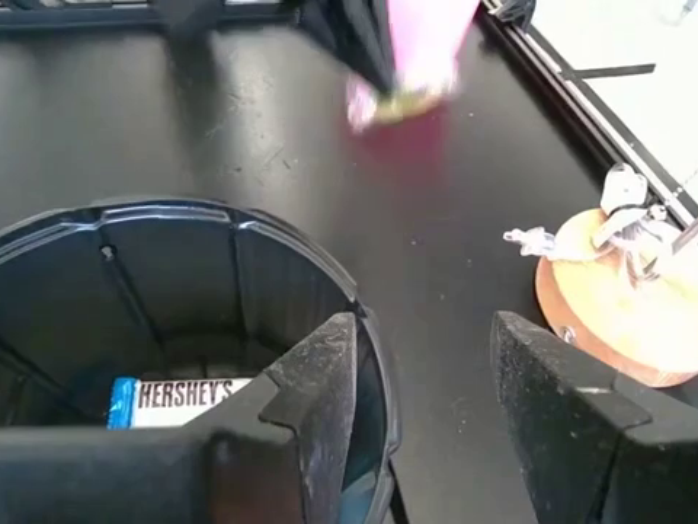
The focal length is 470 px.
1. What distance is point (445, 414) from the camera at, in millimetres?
298 millimetres
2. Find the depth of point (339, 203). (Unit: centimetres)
39.3 centimetres
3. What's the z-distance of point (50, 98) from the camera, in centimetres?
43.6 centimetres
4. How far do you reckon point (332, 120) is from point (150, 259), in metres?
0.277 metres
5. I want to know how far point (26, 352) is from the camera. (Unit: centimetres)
21.6 centimetres
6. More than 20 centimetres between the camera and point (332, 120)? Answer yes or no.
yes
